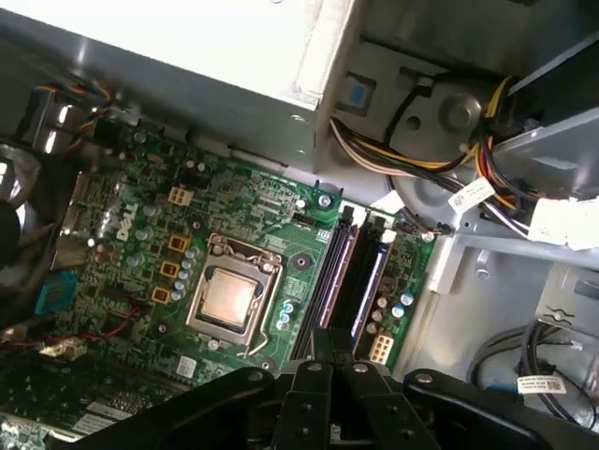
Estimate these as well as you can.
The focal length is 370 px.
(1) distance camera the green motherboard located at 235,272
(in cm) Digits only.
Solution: 24.5
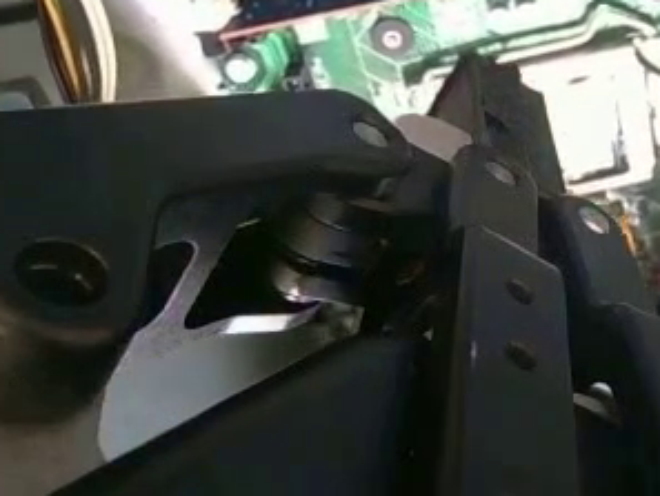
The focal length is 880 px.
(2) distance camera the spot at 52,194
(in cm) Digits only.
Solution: 7.9
